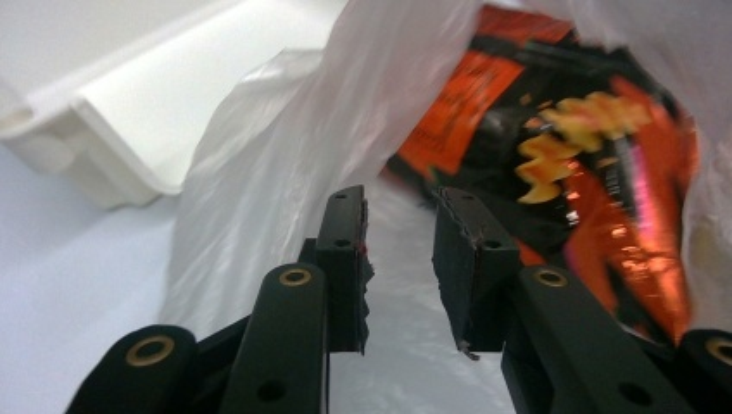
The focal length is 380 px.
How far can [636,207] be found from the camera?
159 millimetres

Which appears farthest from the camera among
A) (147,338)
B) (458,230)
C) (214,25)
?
(214,25)

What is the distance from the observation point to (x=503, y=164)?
178 mm

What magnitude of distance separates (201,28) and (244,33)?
46mm

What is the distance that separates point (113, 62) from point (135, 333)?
1.138ft

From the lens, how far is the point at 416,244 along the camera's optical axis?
0.199m

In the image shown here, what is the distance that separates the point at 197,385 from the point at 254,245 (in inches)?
5.94

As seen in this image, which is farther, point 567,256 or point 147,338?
point 567,256

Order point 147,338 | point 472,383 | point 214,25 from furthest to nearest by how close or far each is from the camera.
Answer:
1. point 214,25
2. point 472,383
3. point 147,338

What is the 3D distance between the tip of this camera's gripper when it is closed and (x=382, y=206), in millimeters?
102

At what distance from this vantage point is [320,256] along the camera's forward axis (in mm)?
79

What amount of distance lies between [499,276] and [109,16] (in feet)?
1.237

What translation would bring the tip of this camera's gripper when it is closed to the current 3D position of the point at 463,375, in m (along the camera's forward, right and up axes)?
(0.049, 0.033, -0.066)

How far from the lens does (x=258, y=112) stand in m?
0.265

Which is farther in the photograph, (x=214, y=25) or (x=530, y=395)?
(x=214, y=25)

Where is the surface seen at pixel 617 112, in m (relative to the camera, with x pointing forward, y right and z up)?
(0.168, 0.114, 0.043)

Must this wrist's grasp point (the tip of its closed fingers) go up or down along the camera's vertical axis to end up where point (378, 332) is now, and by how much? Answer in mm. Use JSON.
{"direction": "down", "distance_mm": 51}

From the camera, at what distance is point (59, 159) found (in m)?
0.167

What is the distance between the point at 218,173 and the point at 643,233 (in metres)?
0.226

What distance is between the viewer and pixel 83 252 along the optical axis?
211 mm

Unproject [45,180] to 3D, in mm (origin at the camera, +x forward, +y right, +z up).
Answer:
(244, -210, 18)

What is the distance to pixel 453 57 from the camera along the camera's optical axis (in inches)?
7.97

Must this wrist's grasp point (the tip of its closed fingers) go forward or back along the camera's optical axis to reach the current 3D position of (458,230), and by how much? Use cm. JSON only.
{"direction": "back", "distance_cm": 2.8}

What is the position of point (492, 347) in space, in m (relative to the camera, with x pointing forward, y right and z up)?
(0.082, 0.028, -0.031)

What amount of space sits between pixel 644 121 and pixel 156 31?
38.1cm

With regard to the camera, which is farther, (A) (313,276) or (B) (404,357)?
(B) (404,357)

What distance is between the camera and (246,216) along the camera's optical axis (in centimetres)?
21.8
